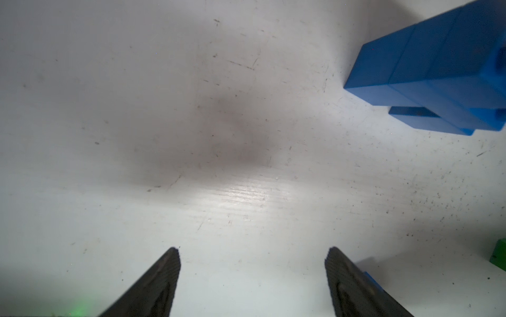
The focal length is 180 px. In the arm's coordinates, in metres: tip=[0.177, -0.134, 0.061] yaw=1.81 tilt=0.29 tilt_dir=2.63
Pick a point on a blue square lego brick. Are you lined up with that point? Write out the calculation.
Blue square lego brick: pixel (419, 118)
Spot straight below the gripper: (239, 204)
Error right in the picture ≈ 0.127 m
Error up in the picture ≈ 0.064 m
Picture right, in the arm's axes = (cos(yaw), sin(yaw)) = (cos(1.81), sin(1.81)) = (-0.237, 0.972)
Picture up, in the arm's axes = (-sin(yaw), cos(yaw)) = (-0.972, -0.237)
Move = error right * picture right + error up * picture up = 0.127 * (-0.237, 0.972) + 0.064 * (-0.972, -0.237) = (-0.092, 0.108) m
New position = tip + move = (0.177, -0.134) + (-0.092, 0.108) = (0.085, -0.026) m
Distance to move = sqrt((-0.092)^2 + 0.108^2) = 0.142 m
Lined up (within 0.02 m)? 0.142 >= 0.02, so no
